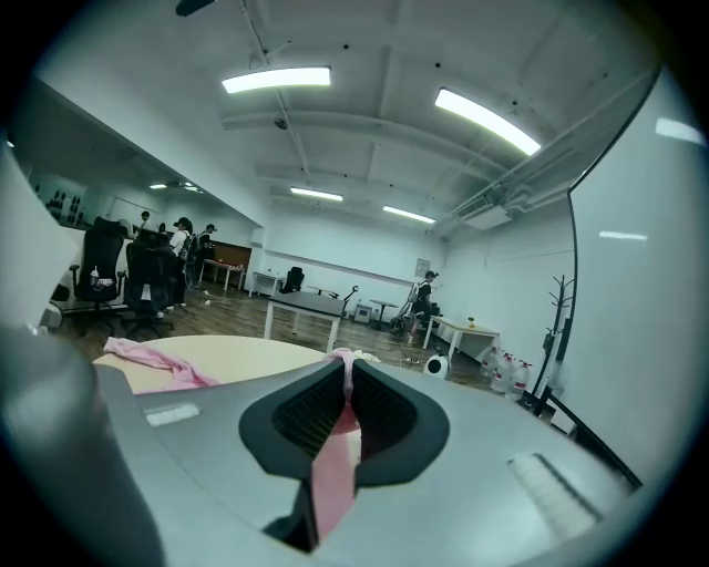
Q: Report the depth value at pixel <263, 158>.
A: 124.1 inches
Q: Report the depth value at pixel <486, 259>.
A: 120.0 inches
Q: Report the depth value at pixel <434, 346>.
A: 139.5 inches
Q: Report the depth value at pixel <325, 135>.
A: 93.9 inches
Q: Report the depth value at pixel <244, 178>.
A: 125.3 inches
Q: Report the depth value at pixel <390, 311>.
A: 192.1 inches
